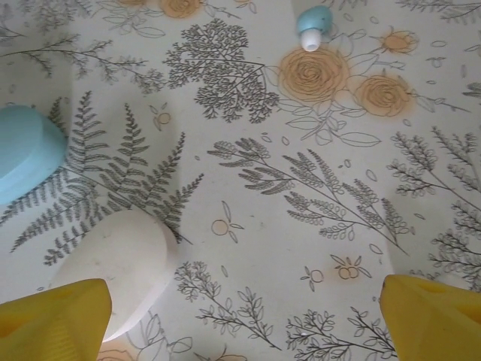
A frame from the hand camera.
In the wrist camera image, the vertical offset of the pale blue earbud at <314, 22> from the gripper's pointing line is 83 mm up.
The end effector reaches the pale blue case at <32, 142> with its fingertips after moving 108 mm left, 26 mm up and 74 mm forward.
Moving straight along its axis, the tool tip reaches the level of the pale blue earbud at <314, 22> after 122 mm.
The left/right displacement of the pale blue earbud at <314, 22> relative to the tool tip is 41 mm right.
